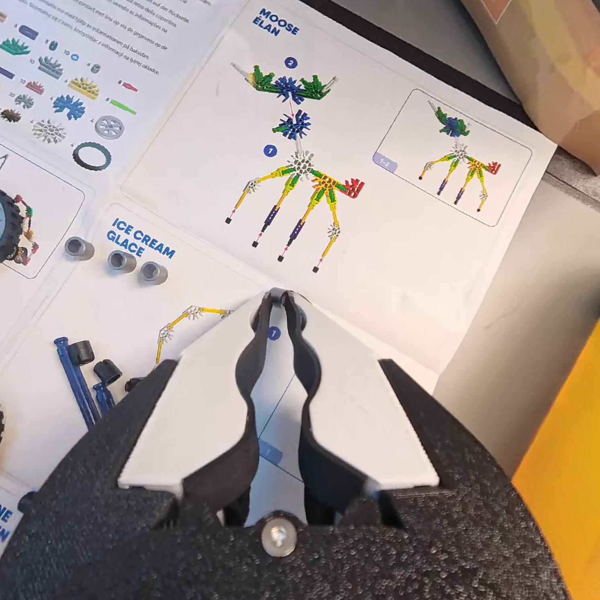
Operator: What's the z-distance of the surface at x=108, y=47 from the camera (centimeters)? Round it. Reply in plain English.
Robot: The camera sees the surface at x=108, y=47 at a depth of 18 cm.
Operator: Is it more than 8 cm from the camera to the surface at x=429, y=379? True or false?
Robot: True
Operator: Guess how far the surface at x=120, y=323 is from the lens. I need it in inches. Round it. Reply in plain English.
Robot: In camera coordinates, the surface at x=120, y=323 has a depth of 6 in.
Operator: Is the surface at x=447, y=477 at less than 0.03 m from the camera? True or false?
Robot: False
